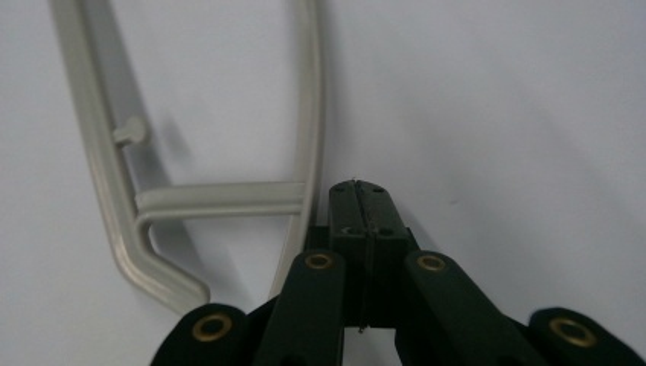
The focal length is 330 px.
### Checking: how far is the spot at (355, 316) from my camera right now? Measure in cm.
about 7.8 centimetres

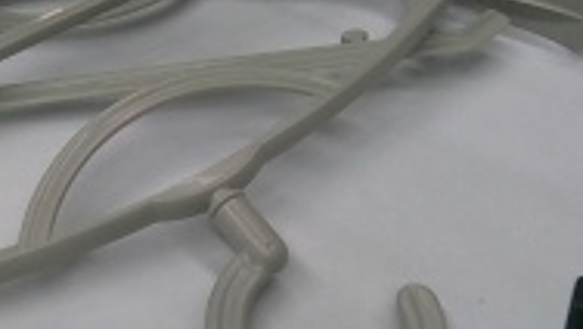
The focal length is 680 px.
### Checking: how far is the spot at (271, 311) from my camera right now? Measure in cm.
about 20.0 centimetres

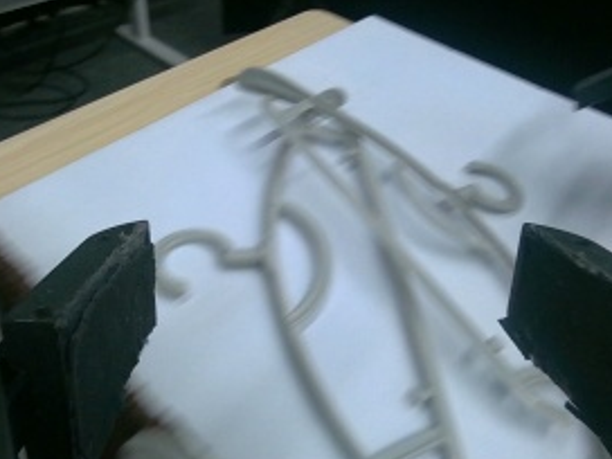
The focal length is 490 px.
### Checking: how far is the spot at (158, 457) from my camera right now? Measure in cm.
about 17.5 centimetres

